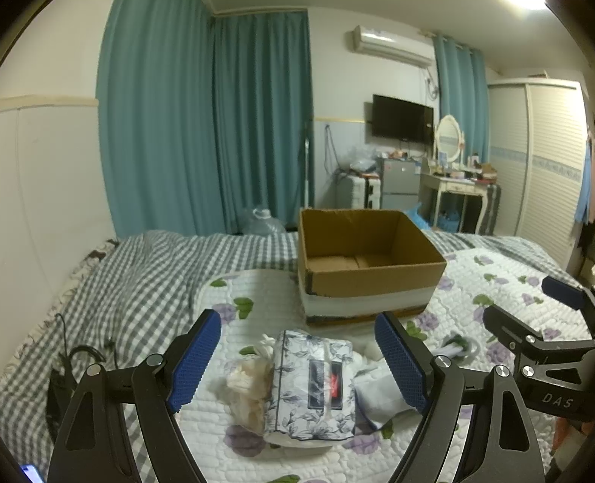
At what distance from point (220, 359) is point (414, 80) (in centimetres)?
275.2

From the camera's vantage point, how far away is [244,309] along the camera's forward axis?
0.355 metres

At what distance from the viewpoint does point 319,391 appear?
18.3cm

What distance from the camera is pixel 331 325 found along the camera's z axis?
13.56 inches

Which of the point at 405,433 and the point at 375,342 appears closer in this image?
the point at 405,433

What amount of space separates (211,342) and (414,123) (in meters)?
2.522

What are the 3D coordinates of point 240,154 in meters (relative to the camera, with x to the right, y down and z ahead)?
(-0.538, -0.830, 2.059)

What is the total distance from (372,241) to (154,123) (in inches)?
44.26

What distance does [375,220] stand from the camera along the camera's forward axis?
0.460m

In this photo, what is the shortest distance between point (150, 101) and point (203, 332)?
1.219 meters

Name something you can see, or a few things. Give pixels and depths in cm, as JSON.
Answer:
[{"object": "empty cardboard box", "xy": [368, 300], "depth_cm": 31.2}, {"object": "floral tissue pack", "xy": [313, 387], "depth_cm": 18.5}]

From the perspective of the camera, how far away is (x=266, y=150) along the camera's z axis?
209.1 cm

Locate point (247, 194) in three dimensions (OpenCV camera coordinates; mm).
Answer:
(-483, -463, 2216)

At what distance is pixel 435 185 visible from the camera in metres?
1.892

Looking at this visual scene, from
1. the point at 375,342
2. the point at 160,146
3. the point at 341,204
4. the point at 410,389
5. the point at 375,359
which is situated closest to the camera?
the point at 410,389

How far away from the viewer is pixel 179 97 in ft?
3.647

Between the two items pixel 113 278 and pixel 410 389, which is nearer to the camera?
pixel 410 389

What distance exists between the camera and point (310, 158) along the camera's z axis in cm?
211.2
